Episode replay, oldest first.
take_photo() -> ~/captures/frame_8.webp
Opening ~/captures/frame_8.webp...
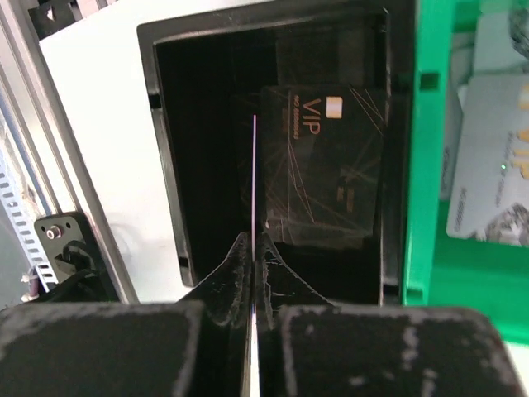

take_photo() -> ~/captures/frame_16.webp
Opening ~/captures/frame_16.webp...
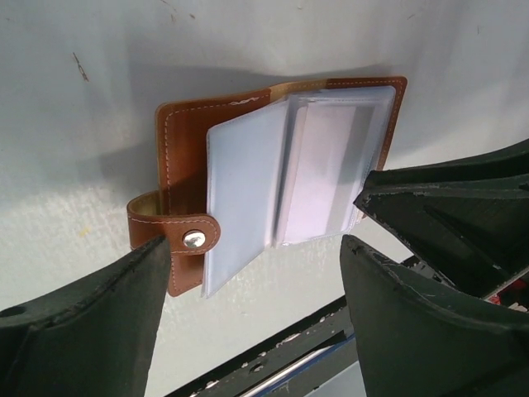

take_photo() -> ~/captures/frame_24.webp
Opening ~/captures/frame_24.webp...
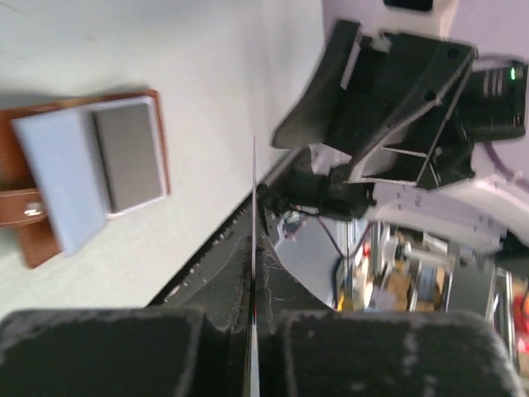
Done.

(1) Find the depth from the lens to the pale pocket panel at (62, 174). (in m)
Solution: 0.234 meters
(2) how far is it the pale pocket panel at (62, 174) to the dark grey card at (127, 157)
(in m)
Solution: 0.070 meters
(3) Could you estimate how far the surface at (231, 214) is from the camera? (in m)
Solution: 0.489 meters
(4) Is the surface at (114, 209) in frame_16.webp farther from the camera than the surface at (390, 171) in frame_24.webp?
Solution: No
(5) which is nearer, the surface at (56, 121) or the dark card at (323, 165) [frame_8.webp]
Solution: The dark card at (323, 165)
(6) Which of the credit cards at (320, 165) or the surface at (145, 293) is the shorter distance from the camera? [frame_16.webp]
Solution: The surface at (145, 293)
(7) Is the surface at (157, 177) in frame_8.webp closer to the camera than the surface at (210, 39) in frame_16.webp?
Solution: No
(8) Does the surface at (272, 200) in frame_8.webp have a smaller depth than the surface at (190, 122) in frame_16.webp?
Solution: No
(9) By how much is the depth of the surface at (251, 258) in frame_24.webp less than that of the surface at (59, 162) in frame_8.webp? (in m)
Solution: 0.212 meters
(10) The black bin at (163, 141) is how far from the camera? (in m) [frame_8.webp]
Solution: 0.179 meters
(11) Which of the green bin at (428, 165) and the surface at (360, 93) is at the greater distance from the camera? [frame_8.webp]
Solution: The surface at (360, 93)
